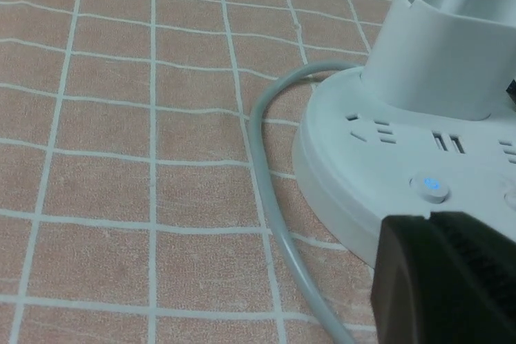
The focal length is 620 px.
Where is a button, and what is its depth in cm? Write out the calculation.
Position in the image: (427, 186)
Endpoints: (418, 175), (443, 200)
Size in the image = sqrt((443 - 418)^2 + (200 - 175)^2) = 35 px
Actual size ≈ 1.5 cm
Distance from the camera = focal length * actual size / size in the image = 620 * 1.5 / 35 = 26.6 cm
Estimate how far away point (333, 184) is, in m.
0.288
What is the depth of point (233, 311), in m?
0.258
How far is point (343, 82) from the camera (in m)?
0.342
